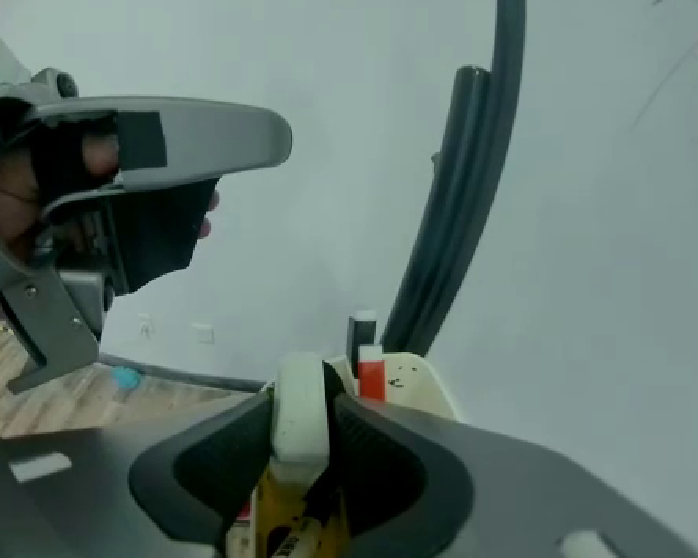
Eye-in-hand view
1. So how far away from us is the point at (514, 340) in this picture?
Around 9.3 centimeters.
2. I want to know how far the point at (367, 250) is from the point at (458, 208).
Around 66.8 centimeters.
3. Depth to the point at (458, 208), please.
Around 12.1 centimeters.
